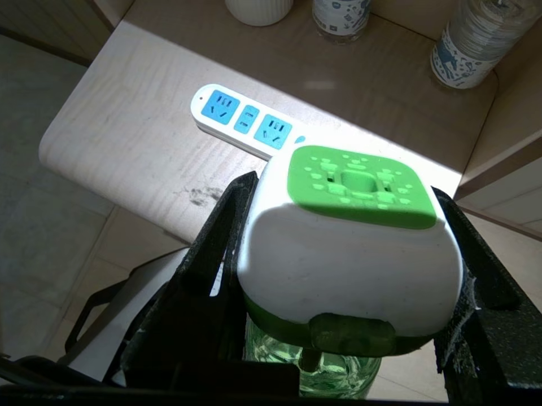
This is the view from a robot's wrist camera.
Judging by depth only, is pixel (381, 110) nearer to the viewer than pixel (22, 87)?

Yes

Tell me the distance between pixel (307, 122) and the power strip @ (244, 122). Tell me briefly.

7.5 cm or so.

Between pixel (380, 208) and the power strip @ (244, 122), what's closest to the camera? Tell me briefly.

Pixel (380, 208), by the look of it.

